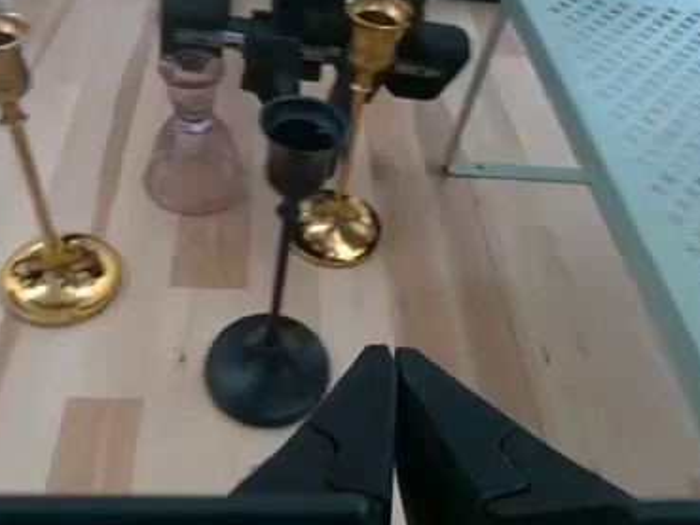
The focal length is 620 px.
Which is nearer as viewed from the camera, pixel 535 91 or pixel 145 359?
pixel 145 359

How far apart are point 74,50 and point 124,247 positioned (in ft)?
0.74

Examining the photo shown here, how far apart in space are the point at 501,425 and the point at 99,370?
298 millimetres

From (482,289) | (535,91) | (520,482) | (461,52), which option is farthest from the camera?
(535,91)

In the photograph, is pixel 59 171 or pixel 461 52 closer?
pixel 461 52

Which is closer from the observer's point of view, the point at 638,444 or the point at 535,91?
the point at 638,444

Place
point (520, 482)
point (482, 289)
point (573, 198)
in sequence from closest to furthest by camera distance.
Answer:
1. point (520, 482)
2. point (482, 289)
3. point (573, 198)

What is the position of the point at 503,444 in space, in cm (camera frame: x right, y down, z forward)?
(1.7, 2.0, 6.9)

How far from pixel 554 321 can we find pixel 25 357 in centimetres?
31.4

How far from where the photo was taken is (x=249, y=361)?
1.071 ft

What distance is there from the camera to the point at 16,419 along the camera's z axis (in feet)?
0.99

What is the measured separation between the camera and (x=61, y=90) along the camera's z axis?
473mm

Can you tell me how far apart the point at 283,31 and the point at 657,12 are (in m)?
0.22

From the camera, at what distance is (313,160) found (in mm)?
213

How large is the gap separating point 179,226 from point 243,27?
13.1 centimetres

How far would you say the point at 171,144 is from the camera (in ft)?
1.37

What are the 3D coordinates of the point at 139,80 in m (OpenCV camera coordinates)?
(-0.170, -0.147, 0.495)

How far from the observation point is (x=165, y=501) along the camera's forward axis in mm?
36

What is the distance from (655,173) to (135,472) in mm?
272

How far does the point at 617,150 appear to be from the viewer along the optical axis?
0.866 feet

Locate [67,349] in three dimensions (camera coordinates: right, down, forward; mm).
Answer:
(-154, 48, 331)

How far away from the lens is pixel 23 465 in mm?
288

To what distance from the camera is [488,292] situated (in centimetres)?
40.6
